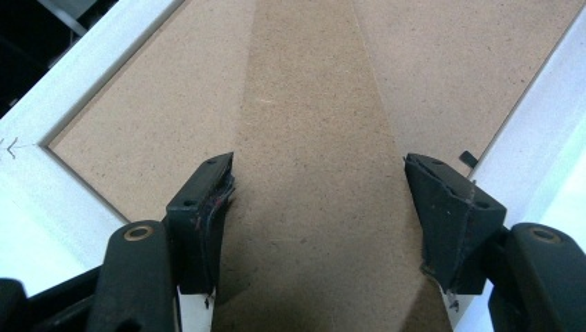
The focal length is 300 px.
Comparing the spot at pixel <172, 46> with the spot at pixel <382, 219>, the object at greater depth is the spot at pixel <172, 46>.
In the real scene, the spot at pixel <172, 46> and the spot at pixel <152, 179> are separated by 82 mm, point to point.
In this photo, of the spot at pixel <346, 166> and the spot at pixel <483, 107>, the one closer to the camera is the spot at pixel <346, 166>.
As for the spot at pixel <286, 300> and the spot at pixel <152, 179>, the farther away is the spot at pixel <152, 179>.
